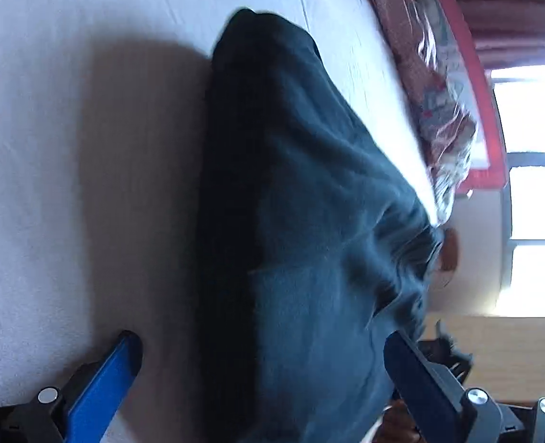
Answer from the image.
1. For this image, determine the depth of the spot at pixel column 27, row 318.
6.6 centimetres, roughly.
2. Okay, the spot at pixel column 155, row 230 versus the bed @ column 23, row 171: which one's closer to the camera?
It looks like the bed @ column 23, row 171 is nearer.
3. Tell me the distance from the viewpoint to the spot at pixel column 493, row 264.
It's roughly 174.7 centimetres from the lens.
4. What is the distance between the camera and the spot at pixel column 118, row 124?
It's about 10.0 centimetres away.
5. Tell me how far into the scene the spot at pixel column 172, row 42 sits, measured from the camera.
About 12.2 centimetres.
